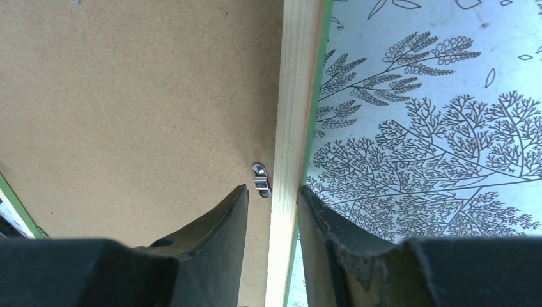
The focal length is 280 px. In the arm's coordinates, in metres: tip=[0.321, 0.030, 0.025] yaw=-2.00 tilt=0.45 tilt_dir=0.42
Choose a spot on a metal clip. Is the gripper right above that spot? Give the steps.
Metal clip: at (260, 172)
Where the gripper would land: (279, 178)
Gap right in the image ≈ -0.012 m
Gap up in the image ≈ 0.001 m
Image right, in the arm's axes = (cos(yaw), sin(yaw)) = (cos(-2.00), sin(-2.00)) = (-0.416, -0.909)
Image up, in the arm's axes = (-sin(yaw), cos(yaw)) = (0.909, -0.416)
Move = gap right · image right + gap up · image up = -0.012 · (-0.416, -0.909) + 0.001 · (0.909, -0.416) = (0.006, 0.010) m
Goal = tip + move = (0.321, 0.030) + (0.006, 0.010) = (0.327, 0.040) m
Distance to move = √(0.006² + 0.010²) = 0.012 m
Lined up (within 0.02 m)? 0.012 < 0.02, so yes
